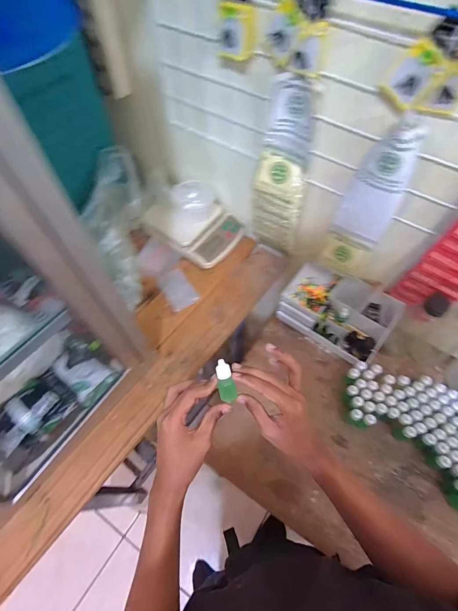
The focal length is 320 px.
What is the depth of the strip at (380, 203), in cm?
57.1
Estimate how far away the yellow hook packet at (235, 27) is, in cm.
45.6
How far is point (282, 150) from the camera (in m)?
0.584
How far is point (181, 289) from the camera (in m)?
0.708
